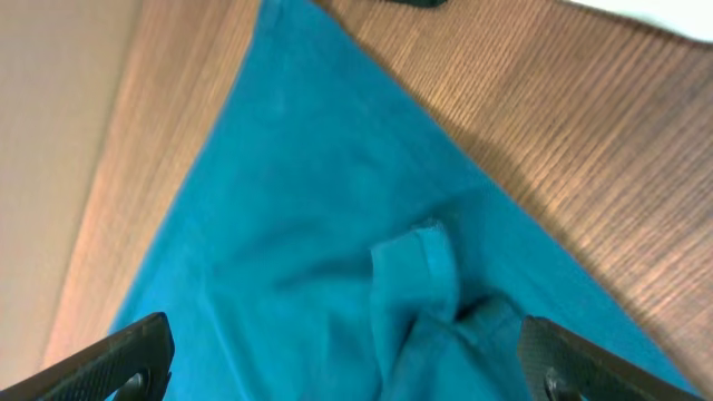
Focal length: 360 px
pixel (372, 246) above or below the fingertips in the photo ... above
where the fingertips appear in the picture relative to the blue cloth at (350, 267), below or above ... below
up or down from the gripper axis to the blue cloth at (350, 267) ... down
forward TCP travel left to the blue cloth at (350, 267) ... 3.8 in
